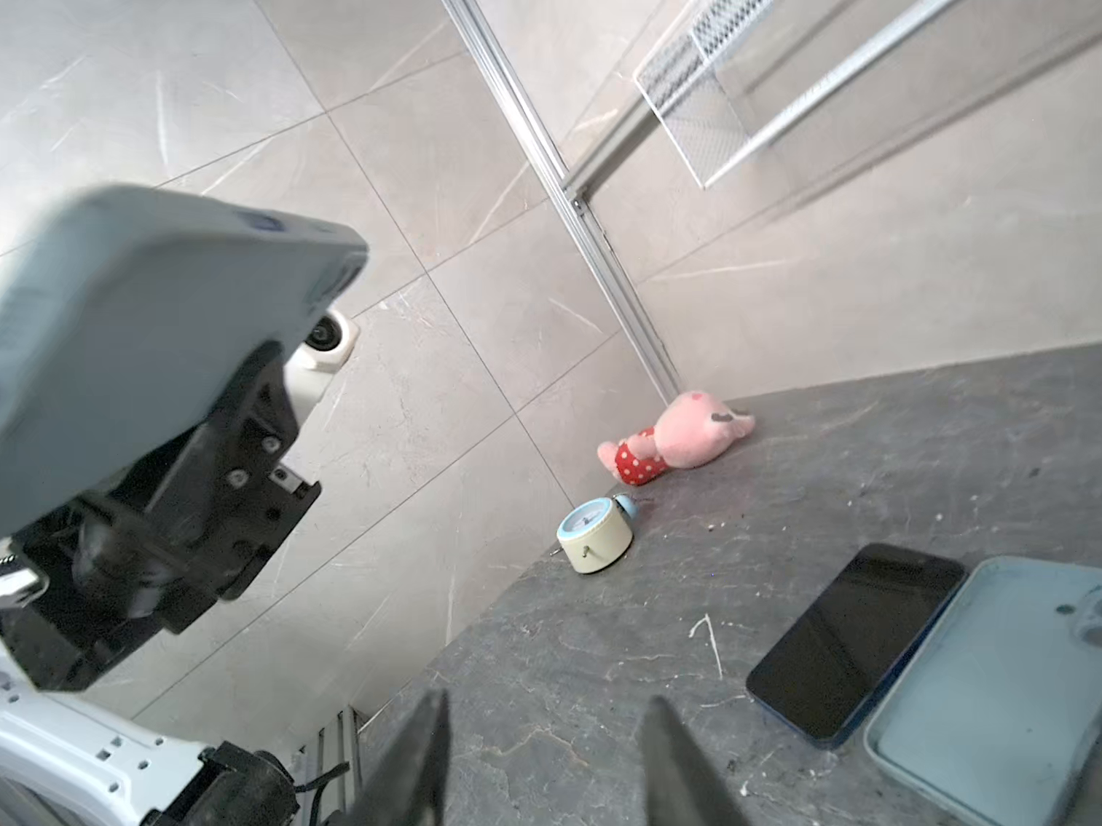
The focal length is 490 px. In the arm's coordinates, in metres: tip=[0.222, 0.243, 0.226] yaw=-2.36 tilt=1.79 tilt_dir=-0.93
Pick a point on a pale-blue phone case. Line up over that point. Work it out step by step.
Pale-blue phone case: pixel (103, 340)
Spot straight below the gripper: below the image
Offset right in the image ≈ -0.026 m
Offset up in the image ≈ 0.001 m
Image right, in the arm's axes = (cos(yaw), sin(yaw)) = (cos(-2.36), sin(-2.36)) = (-0.710, -0.704)
Image up, in the arm's axes = (-sin(yaw), cos(yaw)) = (0.704, -0.710)
Move = offset right * image right + offset up * image up = -0.026 * (-0.710, -0.704) + 0.001 * (0.704, -0.710) = (0.019, 0.018) m
Goal = tip + move = (0.222, 0.243) + (0.019, 0.018) = (0.241, 0.261) m
Length of the move = sqrt(0.019^2 + 0.018^2) = 0.026 m
Lined up to begin with (within 0.02 m)? 0.026 >= 0.02, so no
